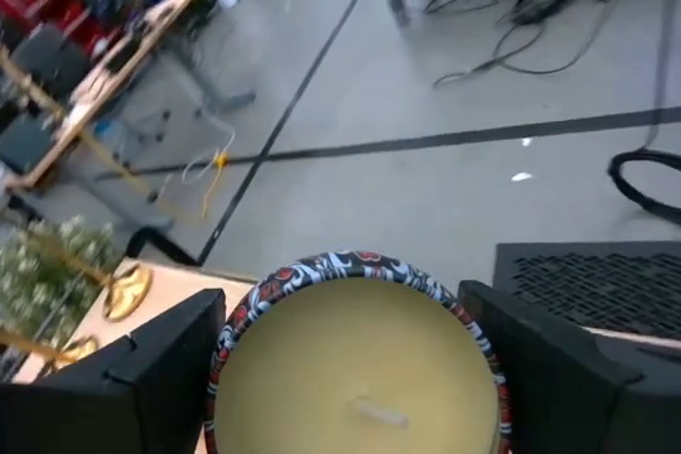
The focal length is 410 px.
Q: You're looking through the wrist camera. How would you move to aim straight at the white candle at 357,377? Measure in metres. Format: JSON Count right and up as positive.
A: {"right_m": 0.001, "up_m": -0.002}
